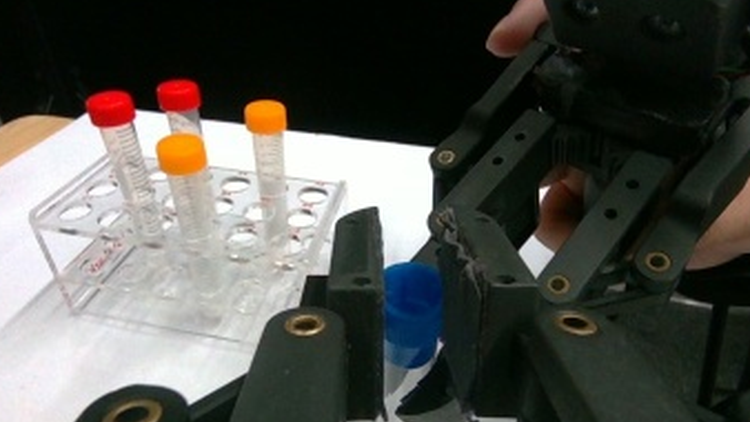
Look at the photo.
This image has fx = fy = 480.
Prompt: Would pushing the blue cap at (413, 280) to the left, as seen from the camera, move it toward the orange cap at (180, 149)?
Response: Yes

Prompt: Using a depth slice that isolates whichever of the orange cap at (180, 149) and the blue cap at (413, 280) is nearer, would the slice contain the blue cap at (413, 280)?
Response: Yes

Prompt: If the robot must leave behind whichever item appears nearer the bottom of the photo, which of the orange cap at (180, 149) or the blue cap at (413, 280) does it take?
Response: The orange cap

